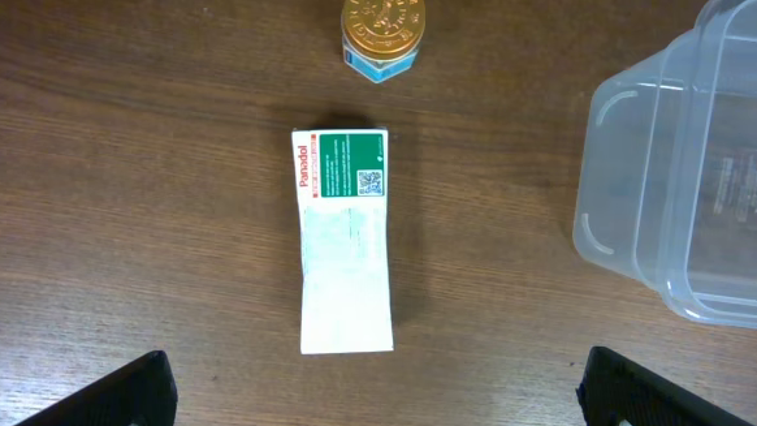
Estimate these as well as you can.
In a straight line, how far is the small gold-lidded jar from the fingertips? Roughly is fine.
17 cm

